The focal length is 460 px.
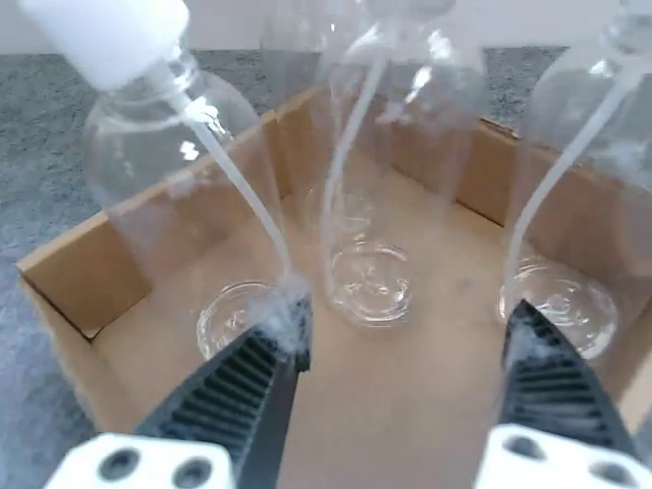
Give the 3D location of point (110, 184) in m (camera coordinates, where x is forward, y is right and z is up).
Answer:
(0.099, -0.046, 0.013)

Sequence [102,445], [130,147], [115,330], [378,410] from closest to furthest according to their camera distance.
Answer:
[102,445] → [130,147] → [378,410] → [115,330]

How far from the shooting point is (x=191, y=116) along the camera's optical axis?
0.310 feet

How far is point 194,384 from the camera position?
0.299 feet

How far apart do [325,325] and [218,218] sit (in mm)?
66

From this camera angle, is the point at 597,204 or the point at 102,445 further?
the point at 597,204

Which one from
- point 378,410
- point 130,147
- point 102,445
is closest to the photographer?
point 102,445

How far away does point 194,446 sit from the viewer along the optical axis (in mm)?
75

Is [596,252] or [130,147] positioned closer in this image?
[130,147]

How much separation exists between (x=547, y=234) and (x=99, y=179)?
14.6cm

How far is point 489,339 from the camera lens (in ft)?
0.507

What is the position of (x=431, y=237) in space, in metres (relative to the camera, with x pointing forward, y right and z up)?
(0.185, 0.043, 0.002)

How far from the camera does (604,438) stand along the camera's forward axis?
0.274ft

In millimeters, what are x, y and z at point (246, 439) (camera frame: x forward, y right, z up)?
(82, -14, -35)

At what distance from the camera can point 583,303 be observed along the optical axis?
0.155 metres

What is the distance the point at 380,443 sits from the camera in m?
0.137

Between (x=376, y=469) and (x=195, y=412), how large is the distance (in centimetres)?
6.9

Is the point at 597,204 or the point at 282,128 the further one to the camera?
the point at 282,128

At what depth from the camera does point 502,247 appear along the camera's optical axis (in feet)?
0.584

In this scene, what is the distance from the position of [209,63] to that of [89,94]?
7.7cm

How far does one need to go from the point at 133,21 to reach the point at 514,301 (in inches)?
5.57

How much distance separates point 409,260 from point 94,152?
0.118 metres

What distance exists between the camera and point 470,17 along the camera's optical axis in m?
0.270
